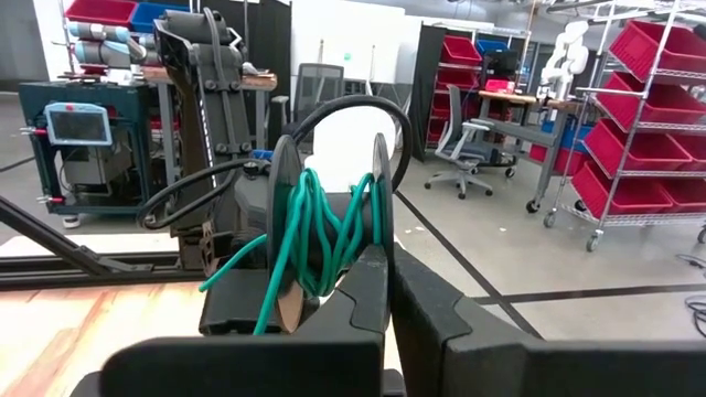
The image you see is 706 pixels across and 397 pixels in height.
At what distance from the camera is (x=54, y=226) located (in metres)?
2.189

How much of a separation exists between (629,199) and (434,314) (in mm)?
3210

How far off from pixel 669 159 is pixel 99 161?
375.5cm

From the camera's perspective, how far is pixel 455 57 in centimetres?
419.3

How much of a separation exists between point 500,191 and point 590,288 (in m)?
1.776

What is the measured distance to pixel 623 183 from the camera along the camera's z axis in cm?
260.1

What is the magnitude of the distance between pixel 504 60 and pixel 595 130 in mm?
1854

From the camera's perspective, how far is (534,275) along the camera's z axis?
86.22 inches

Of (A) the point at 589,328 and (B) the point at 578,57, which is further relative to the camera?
(B) the point at 578,57

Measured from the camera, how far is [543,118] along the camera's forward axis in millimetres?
3406

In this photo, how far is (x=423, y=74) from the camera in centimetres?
437.7

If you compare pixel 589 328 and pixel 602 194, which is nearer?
pixel 589 328

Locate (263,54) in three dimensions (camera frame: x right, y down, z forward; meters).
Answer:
(-0.965, -1.535, 3.733)

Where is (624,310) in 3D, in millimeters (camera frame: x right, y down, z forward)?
(1471, 600, 1918)

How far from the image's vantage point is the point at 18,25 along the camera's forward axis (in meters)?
3.973

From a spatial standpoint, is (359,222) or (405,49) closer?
(359,222)

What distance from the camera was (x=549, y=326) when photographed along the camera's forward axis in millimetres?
1739
